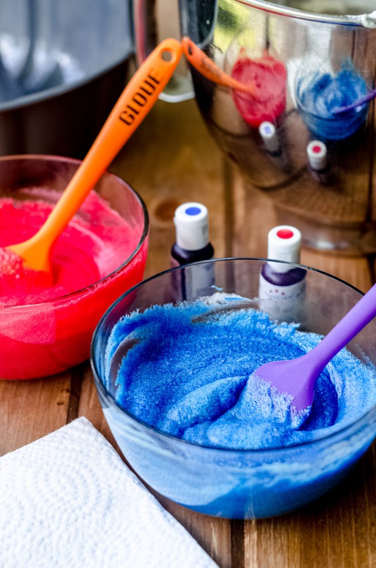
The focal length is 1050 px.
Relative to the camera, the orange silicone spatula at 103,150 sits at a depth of 29.9 in.
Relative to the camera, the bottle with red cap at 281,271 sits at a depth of 28.0 in.
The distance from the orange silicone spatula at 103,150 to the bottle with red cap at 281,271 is 6.3 in.
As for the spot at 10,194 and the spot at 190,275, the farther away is the spot at 10,194.
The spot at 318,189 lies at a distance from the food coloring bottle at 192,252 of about 4.1 in.
